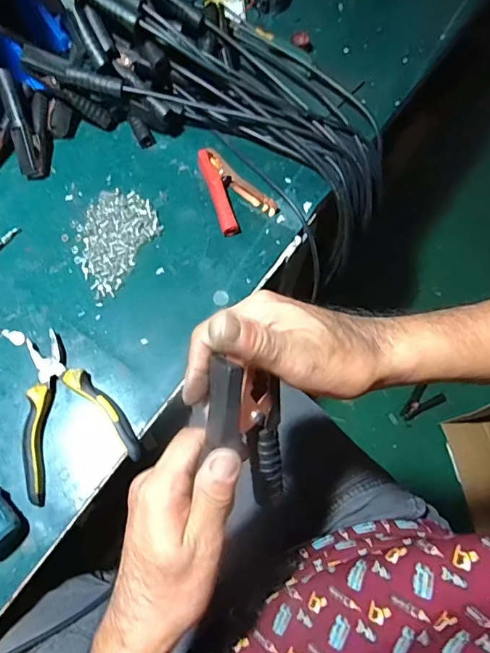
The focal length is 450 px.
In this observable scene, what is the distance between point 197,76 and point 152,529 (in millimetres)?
605

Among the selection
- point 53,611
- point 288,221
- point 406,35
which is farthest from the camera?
point 406,35

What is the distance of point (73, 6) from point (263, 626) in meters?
0.733

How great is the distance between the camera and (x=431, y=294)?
153.3 cm

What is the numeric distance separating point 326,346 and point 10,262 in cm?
50.4

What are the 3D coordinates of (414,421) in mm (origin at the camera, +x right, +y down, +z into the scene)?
(484, 278, 1349)

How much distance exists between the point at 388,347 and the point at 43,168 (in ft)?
1.885

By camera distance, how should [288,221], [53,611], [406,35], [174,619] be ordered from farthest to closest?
[406,35] → [288,221] → [53,611] → [174,619]

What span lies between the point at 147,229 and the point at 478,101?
166.8 cm

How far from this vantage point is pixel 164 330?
57.3 centimetres

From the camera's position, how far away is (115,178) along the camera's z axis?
653mm

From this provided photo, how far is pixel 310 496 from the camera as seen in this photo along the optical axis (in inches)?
20.04

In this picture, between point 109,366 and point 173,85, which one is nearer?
point 109,366

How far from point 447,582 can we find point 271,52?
732 millimetres

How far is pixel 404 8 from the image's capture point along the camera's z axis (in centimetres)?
84.8

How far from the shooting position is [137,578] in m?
0.260

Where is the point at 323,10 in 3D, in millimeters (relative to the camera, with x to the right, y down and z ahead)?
(134, -559, 827)

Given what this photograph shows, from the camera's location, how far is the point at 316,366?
0.257 metres

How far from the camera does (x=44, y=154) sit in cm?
63.8

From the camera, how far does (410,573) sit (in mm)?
291

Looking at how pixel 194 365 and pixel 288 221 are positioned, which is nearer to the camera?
pixel 194 365

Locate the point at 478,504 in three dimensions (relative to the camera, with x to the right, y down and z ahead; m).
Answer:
(0.640, 0.499, 1.302)
